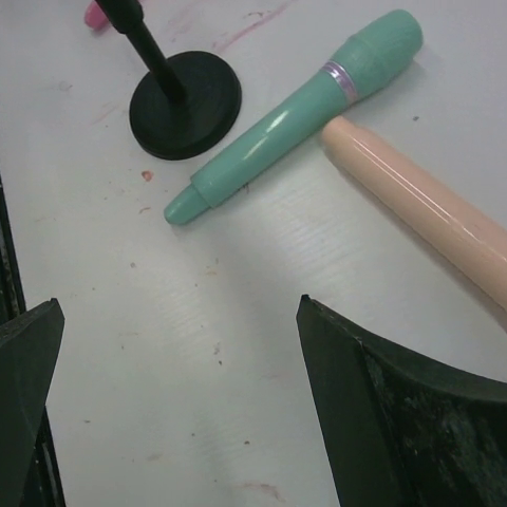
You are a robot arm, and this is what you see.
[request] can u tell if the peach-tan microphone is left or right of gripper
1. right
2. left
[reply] 1
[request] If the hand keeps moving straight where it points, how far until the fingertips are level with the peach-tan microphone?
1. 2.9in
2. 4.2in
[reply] 1
